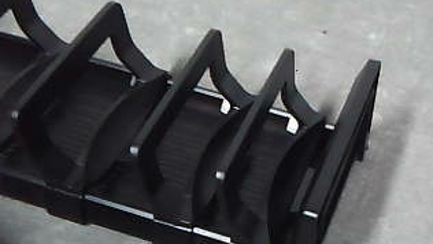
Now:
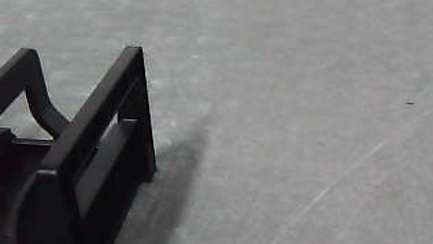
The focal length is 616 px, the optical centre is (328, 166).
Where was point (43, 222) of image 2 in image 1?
[298, 240]
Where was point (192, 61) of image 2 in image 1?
[408, 12]
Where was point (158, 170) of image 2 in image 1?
[368, 149]
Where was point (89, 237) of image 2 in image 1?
[322, 238]
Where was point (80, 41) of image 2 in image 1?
out of view
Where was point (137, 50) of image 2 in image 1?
[378, 64]
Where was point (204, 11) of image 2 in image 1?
out of view
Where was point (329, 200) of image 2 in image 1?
out of view
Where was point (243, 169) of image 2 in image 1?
out of view
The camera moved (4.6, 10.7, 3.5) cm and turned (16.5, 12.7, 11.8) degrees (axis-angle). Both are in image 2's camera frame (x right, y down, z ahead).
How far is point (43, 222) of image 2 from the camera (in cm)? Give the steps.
Match in image 1: (298, 240)
Lens distortion: small
With the camera's turn undone = (298, 240) rotated by (-16.5, -12.7, -11.8) degrees = (187, 458)
Disparity in y = 458 − 222 = 236 px
Pixels from centre = 458 − 166 = 292 px
Depth = (focal length × move down − pixels from centre × move ahead) / disparity = (616 × 10.7 − 292 × 3.5) / 236 = (6591.2 − 1022) / 236 = 5569.2 / 236 = 23.6 cm
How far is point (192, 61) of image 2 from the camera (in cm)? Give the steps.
Match in image 1: (408, 12)
Lens distortion: small
With the camera's turn undone = (408, 12) rotated by (-16.5, -12.7, -11.8) degrees = (256, 193)
Disparity in y = 193 − 61 = 132 px
Pixels from centre = 193 − 166 = 27 px
Depth = (focal length × move down − pixels from centre × move ahead) / disparity = (616 × 10.7 − 27 × 3.5) / 132 = (6591.2 − 94.5) / 132 = 6496.7 / 132 = 49.2 cm
